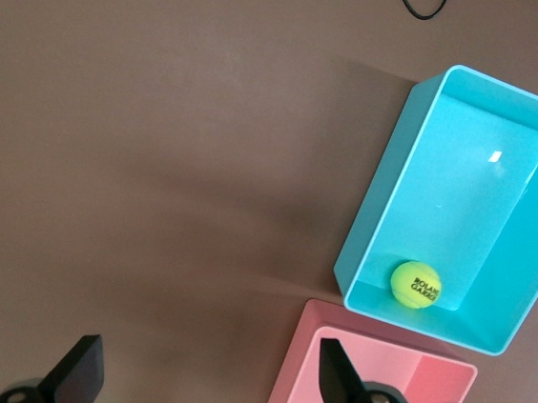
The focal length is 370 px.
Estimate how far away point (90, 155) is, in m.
0.53
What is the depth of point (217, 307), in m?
0.59
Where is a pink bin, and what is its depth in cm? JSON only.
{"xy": [425, 372], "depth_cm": 59.7}
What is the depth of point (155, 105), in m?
0.52
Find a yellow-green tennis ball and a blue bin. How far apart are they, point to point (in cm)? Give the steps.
Yellow-green tennis ball: at (415, 282), depth ~ 52.3 cm
Blue bin: at (451, 202), depth ~ 55.3 cm
Gap across the image ~ 13.4 cm
Depth gap = 55.3 - 52.3 = 3.0 cm
Total distance = sqrt(gap across the image**2 + depth gap**2) = sqrt(13.4**2 + 3.0**2) = 13.7 cm
